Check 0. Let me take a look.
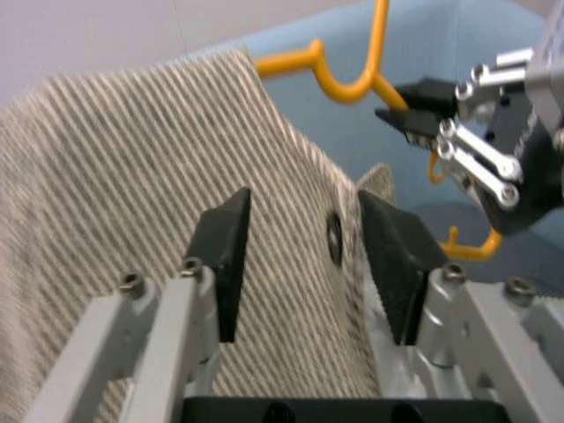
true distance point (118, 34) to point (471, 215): 82.7 centimeters.
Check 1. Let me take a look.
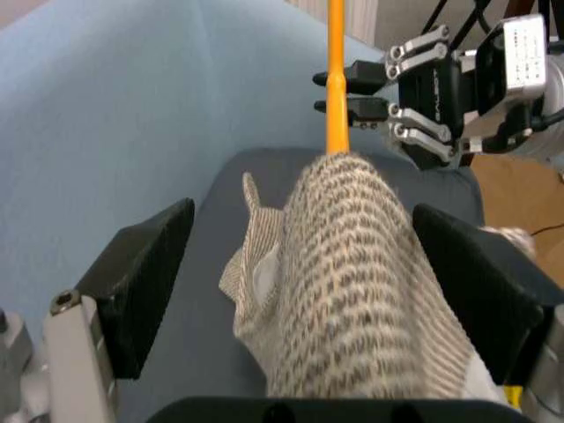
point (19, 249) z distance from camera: 36.0 centimeters.
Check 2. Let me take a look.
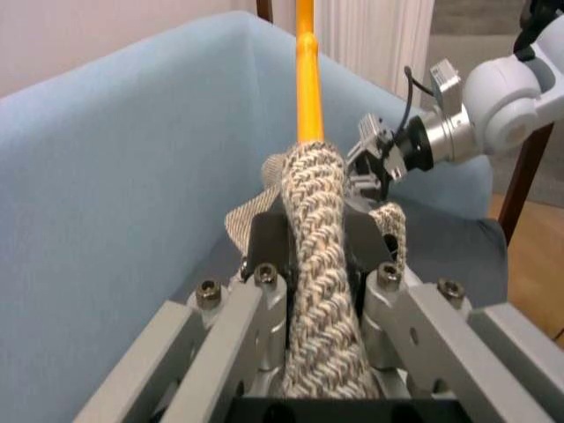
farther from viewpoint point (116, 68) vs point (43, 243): Point (116, 68).
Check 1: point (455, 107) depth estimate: 26.3 centimeters.
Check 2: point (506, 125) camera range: 40.4 centimeters.
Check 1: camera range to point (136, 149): 51.2 centimeters.
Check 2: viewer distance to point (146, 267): 59.7 centimeters.
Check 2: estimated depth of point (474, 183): 60.8 centimeters.
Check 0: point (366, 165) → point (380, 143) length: 4.9 centimeters.
